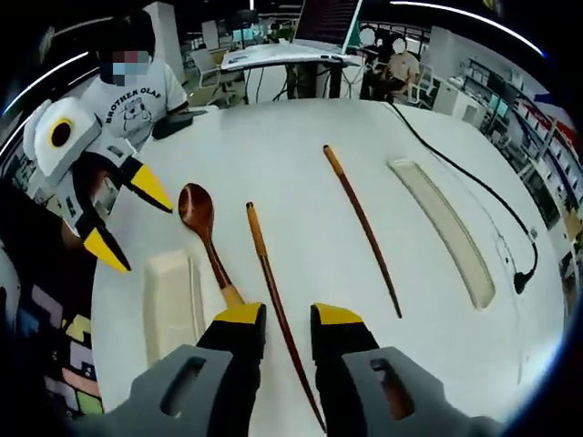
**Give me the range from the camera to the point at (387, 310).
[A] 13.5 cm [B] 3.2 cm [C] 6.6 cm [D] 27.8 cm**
[A]

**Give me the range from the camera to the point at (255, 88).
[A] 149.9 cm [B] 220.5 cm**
[A]

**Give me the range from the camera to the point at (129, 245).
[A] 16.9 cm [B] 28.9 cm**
[A]

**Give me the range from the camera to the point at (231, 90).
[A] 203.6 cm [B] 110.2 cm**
[A]

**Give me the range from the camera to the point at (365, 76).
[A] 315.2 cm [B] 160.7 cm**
[B]

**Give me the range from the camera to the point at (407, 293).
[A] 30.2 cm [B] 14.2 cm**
[B]

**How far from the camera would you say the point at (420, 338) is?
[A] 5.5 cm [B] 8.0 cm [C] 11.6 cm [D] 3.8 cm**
[C]

